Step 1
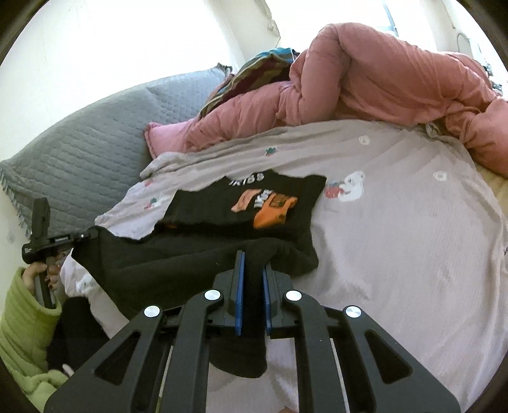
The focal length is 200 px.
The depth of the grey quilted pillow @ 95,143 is 0.698 m.
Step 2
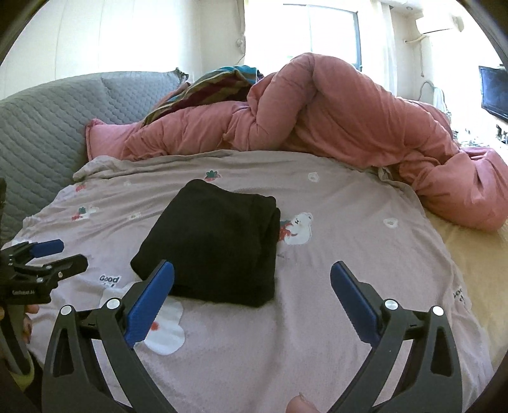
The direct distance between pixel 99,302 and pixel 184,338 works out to 0.151 m.
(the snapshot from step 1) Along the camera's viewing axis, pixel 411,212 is 0.222 m out.
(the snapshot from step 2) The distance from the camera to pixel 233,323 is 0.194 m.
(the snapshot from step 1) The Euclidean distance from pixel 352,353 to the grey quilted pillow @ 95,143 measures 1.116 m.
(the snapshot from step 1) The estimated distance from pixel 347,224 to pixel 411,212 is 0.108 m.
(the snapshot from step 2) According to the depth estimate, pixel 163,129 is 0.601 m from the camera.
